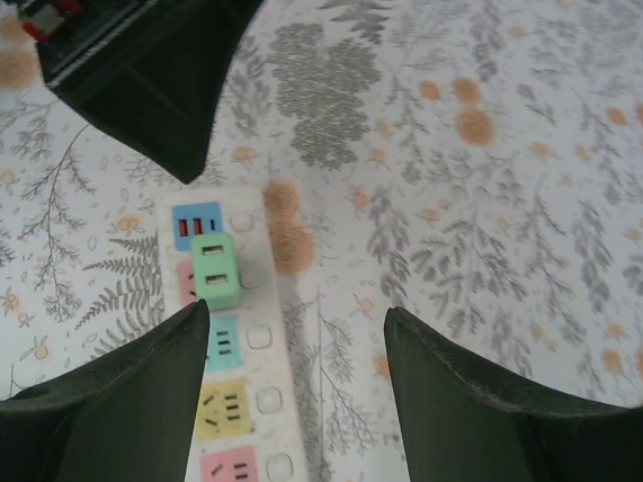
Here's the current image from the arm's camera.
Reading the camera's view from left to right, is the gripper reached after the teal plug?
yes

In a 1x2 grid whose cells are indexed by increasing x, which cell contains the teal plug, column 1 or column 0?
column 0

